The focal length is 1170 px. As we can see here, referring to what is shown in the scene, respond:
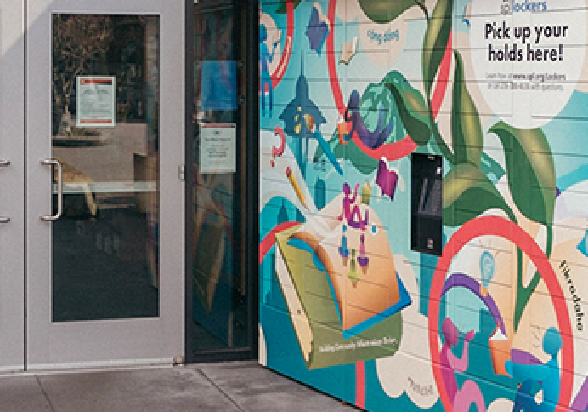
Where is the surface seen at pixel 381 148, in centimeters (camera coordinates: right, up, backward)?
(45, 30, -612)

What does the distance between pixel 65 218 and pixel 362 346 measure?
1998 mm

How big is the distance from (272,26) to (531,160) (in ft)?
7.39

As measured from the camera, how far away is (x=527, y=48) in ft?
16.9

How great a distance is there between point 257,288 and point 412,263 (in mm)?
1847

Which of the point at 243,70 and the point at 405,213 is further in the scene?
the point at 243,70

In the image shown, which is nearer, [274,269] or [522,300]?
[522,300]

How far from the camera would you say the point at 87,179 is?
7.07m

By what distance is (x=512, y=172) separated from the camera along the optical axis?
17.4 feet

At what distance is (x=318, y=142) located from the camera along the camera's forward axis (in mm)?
6597

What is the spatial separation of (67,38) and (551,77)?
10.2 feet

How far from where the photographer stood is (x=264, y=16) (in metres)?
7.01

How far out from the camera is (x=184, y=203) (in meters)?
7.32

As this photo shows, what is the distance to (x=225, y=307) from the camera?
24.8 feet

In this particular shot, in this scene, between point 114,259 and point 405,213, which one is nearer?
point 405,213

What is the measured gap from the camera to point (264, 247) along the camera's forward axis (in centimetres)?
711

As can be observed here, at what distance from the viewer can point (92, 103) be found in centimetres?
703

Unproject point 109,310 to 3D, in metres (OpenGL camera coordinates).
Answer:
(-1.14, -0.64, -7.21)

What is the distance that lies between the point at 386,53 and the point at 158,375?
2.46m

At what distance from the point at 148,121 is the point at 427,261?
2183 mm

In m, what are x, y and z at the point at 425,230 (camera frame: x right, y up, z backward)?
(0.65, -0.12, -5.89)
